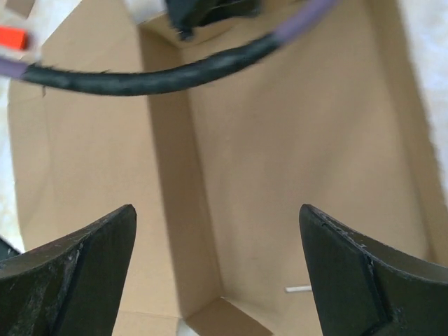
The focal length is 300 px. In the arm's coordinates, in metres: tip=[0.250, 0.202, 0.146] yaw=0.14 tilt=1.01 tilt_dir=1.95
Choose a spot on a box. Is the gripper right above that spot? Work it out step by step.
Box: pixel (300, 132)
Going straight down, the gripper lands at: (270, 206)
Offset right in the image: about 0.027 m
Offset up in the image: about 0.066 m
Image right, in the arm's axes = (cos(yaw), sin(yaw)) = (cos(0.14), sin(0.14)) = (0.990, 0.140)
Image up, in the arm's axes = (-sin(yaw), cos(yaw)) = (-0.140, 0.990)
Move = offset right * image right + offset up * image up = 0.027 * (0.990, 0.140) + 0.066 * (-0.140, 0.990) = (0.017, 0.069) m
New position = tip + move = (0.250, 0.202) + (0.017, 0.069) = (0.267, 0.271) m
Distance to move = sqrt(0.017^2 + 0.069^2) = 0.071 m
Lined up (within 0.02 m)? 0.071 >= 0.02, so no
